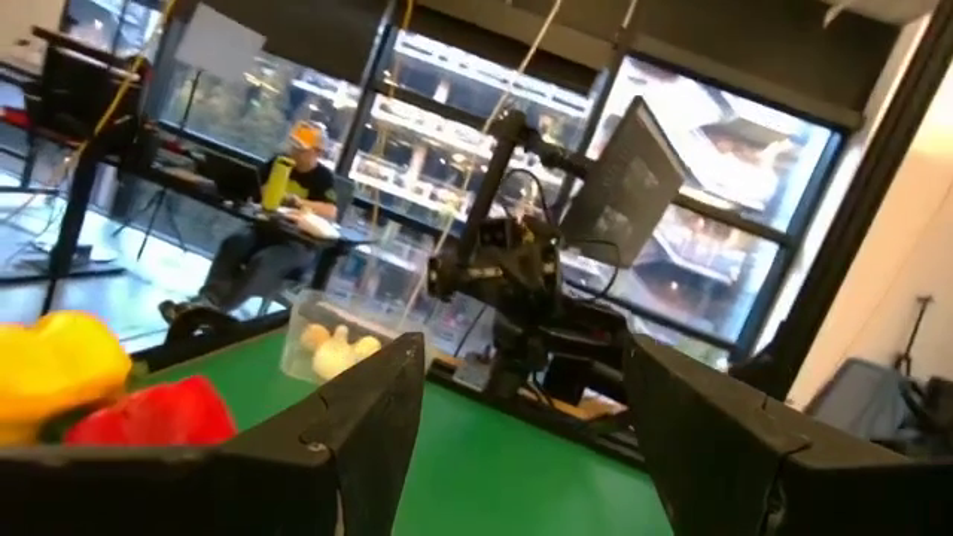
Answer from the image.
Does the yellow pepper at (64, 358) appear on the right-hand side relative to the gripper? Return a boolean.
False
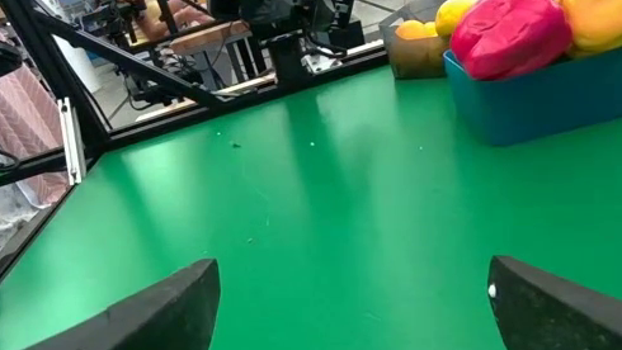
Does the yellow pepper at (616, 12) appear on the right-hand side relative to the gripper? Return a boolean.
True
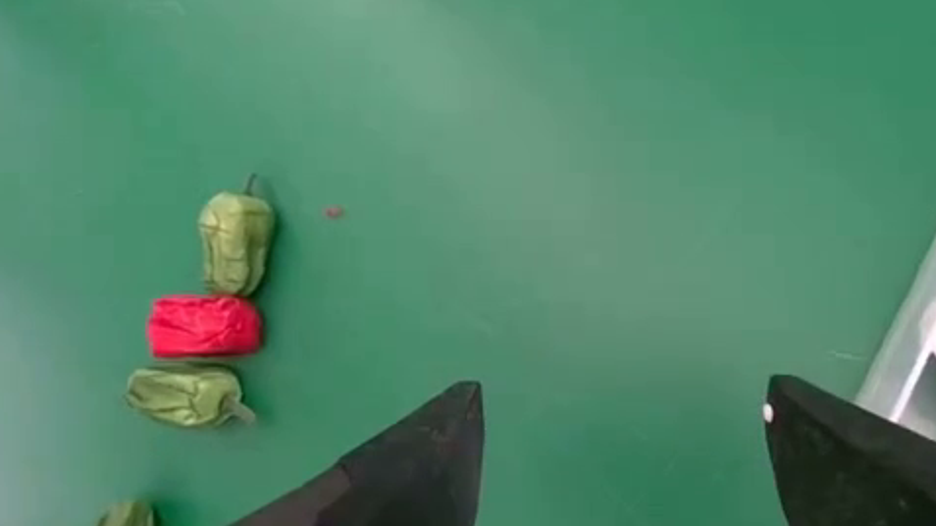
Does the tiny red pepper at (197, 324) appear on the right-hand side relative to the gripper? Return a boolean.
False
